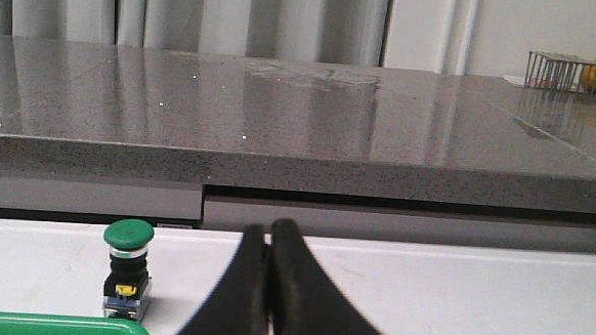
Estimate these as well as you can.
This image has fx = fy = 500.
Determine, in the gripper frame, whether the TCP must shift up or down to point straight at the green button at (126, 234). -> down
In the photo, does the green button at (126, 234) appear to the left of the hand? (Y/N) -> Y
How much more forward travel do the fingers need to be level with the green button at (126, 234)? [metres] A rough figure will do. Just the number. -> 0.24
